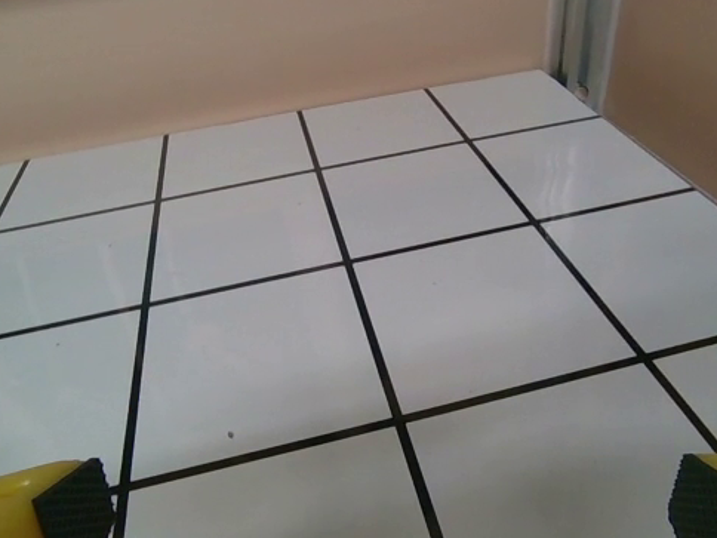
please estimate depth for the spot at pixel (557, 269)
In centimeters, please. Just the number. 27.2
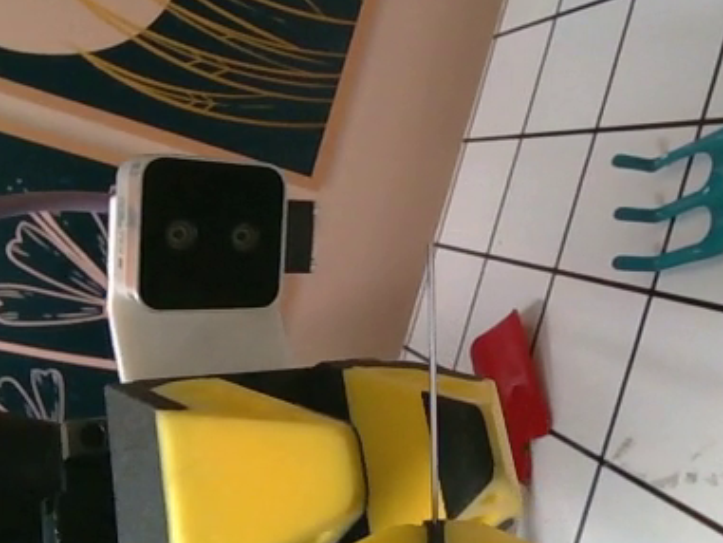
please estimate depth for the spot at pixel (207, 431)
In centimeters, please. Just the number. 13.4
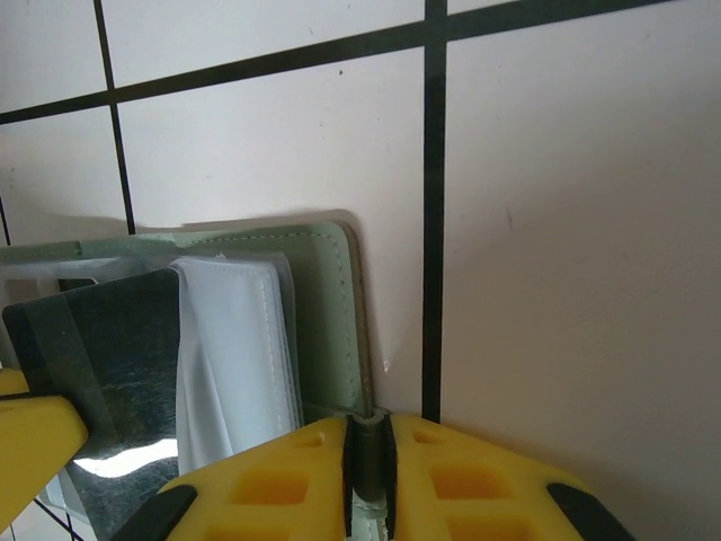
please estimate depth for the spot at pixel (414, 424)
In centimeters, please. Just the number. 8.3
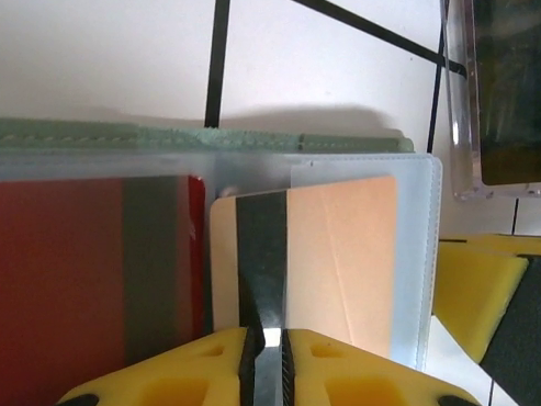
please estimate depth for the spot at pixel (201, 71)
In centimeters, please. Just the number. 9.5
